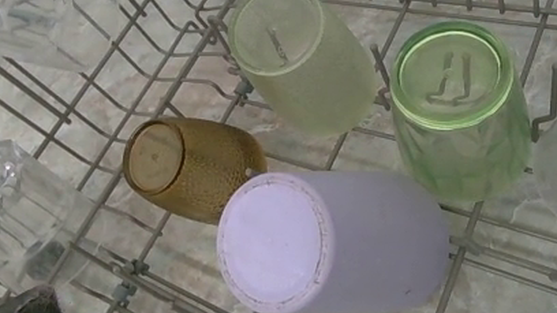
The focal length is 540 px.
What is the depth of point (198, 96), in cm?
52.2
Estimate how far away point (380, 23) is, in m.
0.494
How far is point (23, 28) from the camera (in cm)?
33.4
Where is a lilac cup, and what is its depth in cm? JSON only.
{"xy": [326, 239], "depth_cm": 22.5}
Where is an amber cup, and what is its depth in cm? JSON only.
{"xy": [189, 170], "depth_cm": 33.2}
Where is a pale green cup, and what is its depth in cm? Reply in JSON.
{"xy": [299, 56], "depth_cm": 31.1}
